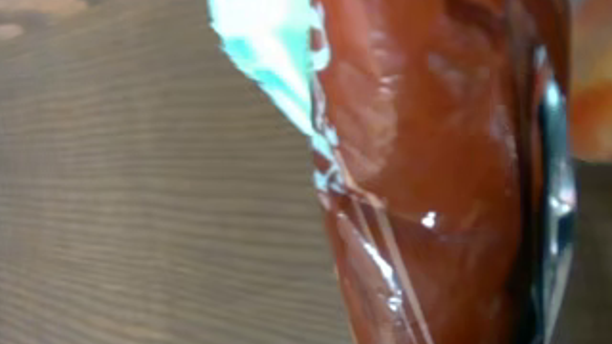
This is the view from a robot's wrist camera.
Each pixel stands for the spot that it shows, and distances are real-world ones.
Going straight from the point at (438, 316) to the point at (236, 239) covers 15cm.
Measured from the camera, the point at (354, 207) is 6cm away.
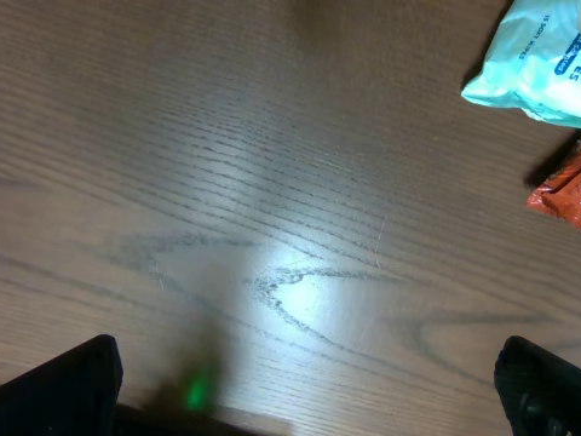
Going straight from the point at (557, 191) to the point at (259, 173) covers 18cm.
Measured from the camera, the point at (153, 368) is 32cm away.
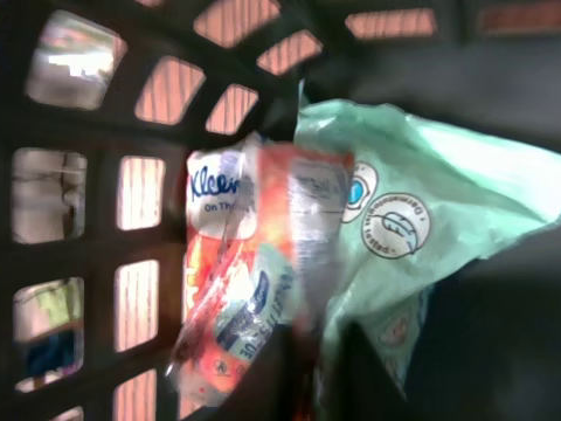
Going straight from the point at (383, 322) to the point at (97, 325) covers 7cm.
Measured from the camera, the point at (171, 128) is 10cm away.
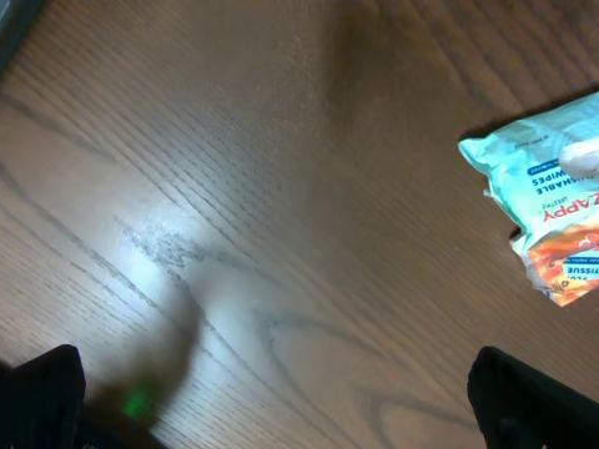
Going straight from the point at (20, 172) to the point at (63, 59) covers 9cm.
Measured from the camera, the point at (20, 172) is 28cm away.
